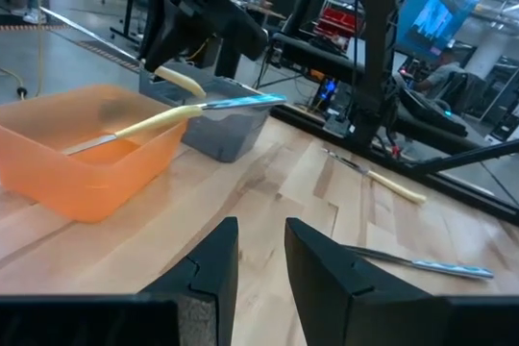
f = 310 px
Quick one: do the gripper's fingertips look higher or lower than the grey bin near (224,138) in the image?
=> The gripper's fingertips are lower in the image.
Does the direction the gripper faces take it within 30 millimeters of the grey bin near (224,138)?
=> no
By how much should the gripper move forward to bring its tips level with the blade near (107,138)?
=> 244 millimeters along the approach axis.
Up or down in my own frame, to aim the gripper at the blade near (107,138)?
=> In the gripper's frame, the vertical direction toward the blade near (107,138) is down.
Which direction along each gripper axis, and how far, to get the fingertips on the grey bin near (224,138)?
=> The fingertips will meet the grey bin near (224,138) after a gripper-frame move of 26 millimeters to the left, 48 millimeters down and 347 millimeters forward.
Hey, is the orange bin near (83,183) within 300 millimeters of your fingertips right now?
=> yes
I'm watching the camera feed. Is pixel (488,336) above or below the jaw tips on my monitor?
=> In the frame, pixel (488,336) is below the jaw tips.
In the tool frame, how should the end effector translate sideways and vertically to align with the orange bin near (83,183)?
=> The gripper should go 134 millimeters to the left and 36 millimeters down.
